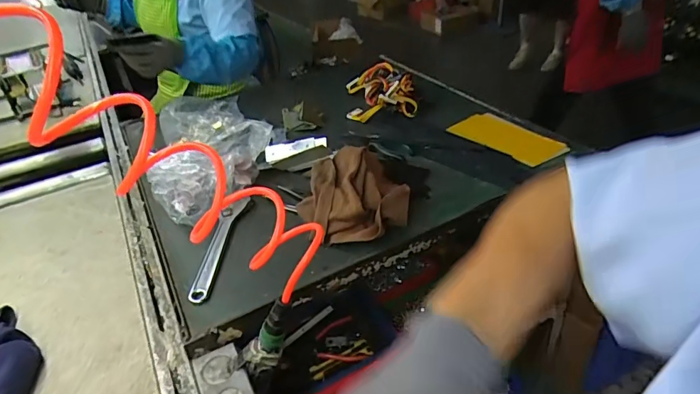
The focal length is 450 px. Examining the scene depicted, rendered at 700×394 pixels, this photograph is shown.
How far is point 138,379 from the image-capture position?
54.8cm

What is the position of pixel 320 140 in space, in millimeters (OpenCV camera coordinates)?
(-60, -114, 912)

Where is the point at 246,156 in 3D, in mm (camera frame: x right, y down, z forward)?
(-195, -76, 848)

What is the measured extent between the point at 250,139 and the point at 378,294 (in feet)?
1.598

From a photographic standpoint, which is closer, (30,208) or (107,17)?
(30,208)

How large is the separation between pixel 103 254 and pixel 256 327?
0.324 m

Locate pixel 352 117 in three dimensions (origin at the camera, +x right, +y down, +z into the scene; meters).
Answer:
(0.006, -0.194, 1.101)

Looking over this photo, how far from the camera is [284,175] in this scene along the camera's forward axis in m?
0.905

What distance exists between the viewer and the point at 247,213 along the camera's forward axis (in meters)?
0.766

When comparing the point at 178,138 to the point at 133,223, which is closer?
the point at 133,223

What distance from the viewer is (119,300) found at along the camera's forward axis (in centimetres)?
66.4

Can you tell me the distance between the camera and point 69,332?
24.49 inches

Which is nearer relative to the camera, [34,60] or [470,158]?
[470,158]

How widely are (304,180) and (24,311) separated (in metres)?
0.491

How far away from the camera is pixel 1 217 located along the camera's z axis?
871 millimetres

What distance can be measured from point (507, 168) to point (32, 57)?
4.576 ft

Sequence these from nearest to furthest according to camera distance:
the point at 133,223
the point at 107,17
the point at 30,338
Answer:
the point at 30,338 → the point at 133,223 → the point at 107,17

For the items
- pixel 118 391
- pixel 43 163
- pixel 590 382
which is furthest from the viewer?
pixel 590 382

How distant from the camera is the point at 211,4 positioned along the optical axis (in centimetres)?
124.8

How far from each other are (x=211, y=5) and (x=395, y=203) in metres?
0.878

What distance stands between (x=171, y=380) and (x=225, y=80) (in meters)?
0.875

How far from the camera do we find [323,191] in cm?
73.6

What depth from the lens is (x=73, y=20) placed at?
1.830 m
